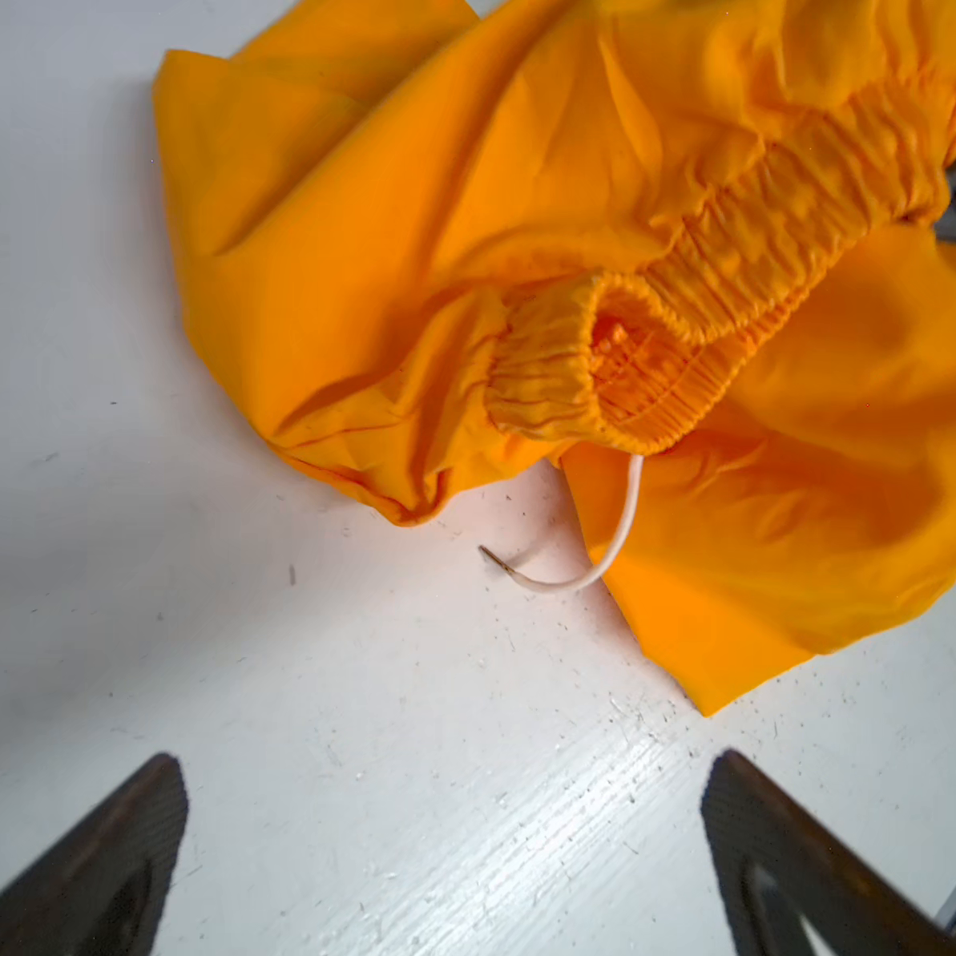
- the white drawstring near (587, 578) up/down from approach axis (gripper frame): 5.9 cm down
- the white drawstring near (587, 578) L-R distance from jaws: 6.6 cm right
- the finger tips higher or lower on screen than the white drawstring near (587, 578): lower
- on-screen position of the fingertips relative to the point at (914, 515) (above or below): below
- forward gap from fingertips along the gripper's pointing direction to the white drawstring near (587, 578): 13.0 cm
